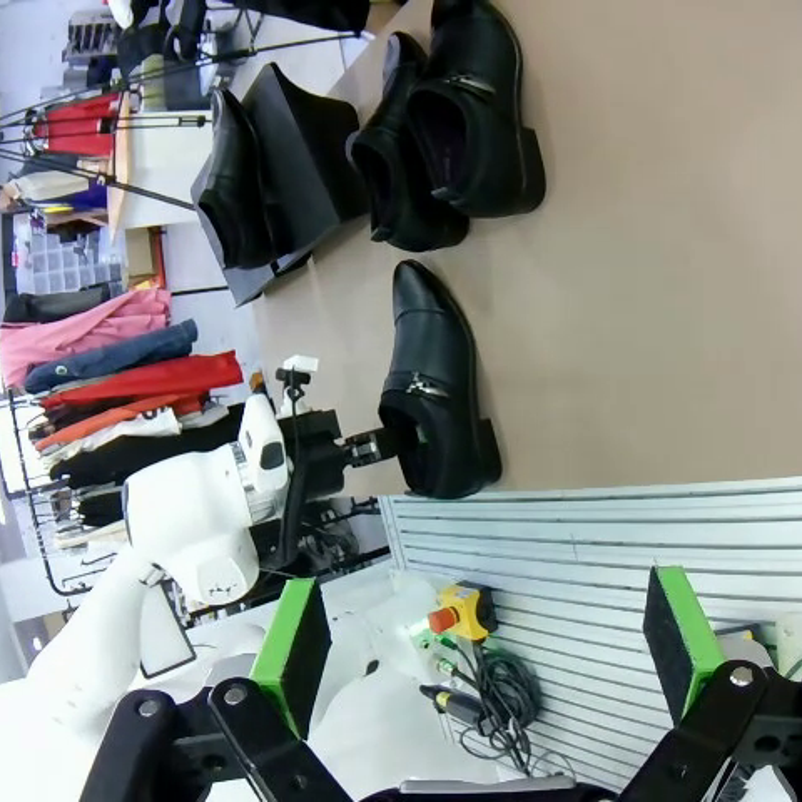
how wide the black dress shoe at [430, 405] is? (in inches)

The black dress shoe at [430, 405] is roughly 4.0 in across.

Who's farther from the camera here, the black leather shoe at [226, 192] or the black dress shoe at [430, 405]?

Looking at the black leather shoe at [226, 192] and the black dress shoe at [430, 405], the one further back is the black leather shoe.

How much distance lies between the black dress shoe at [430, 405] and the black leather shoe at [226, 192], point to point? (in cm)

From the black dress shoe at [430, 405] to the black leather shoe at [226, 192] it is 41.9 cm.

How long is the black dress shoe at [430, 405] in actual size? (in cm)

In real life, the black dress shoe at [430, 405] is about 26.5 cm long.

